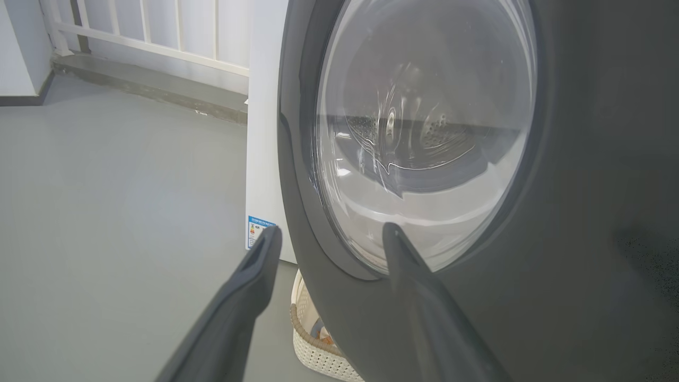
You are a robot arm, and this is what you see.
Question: Camera-wise, the spot at (110,200) or the spot at (228,126), which is closer?
A. the spot at (228,126)
B. the spot at (110,200)
Answer: B

Question: Who's farther from the camera here, the spot at (67,330) or the spot at (63,92)?
A. the spot at (63,92)
B. the spot at (67,330)
Answer: A

Question: Using depth, how far is the spot at (67,330) from the white railing at (164,50)?
A. 1226 millimeters
B. 600 millimeters
Answer: A

Question: How far is the white railing at (164,50) from where the picture was taken?
A. 1210 millimeters
B. 2153 millimeters
C. 3830 millimeters
D. 6813 millimeters
Answer: A

Question: Out of the spot at (51,50) and the spot at (171,257), which is closer in?
A. the spot at (51,50)
B. the spot at (171,257)
Answer: B

